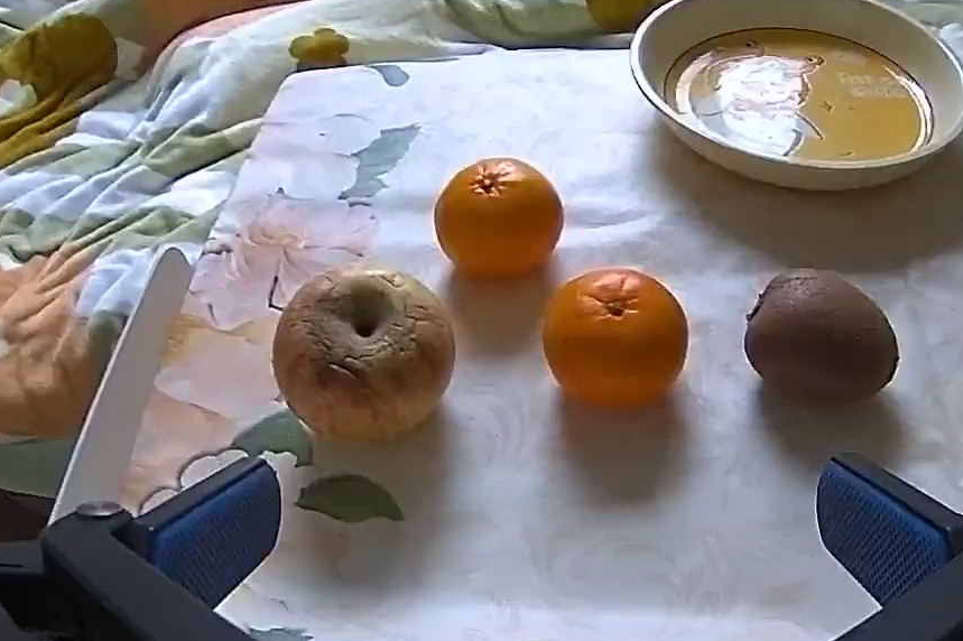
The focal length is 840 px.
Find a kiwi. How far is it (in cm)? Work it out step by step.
Location: (818, 338)
Endpoints: (814, 397), (832, 271)
Apparent size = √((832 − 814)² + (397 − 271)²) = 127 px
Real size ≈ 5.0 cm
Depth = focal length × real size ÷ apparent size = 840 × 5.0 ÷ 127 = 33.1 cm
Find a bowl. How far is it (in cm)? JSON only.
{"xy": [801, 9], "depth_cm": 50.0}
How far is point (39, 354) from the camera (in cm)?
63.0
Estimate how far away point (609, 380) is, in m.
0.305
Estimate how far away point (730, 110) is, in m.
0.452
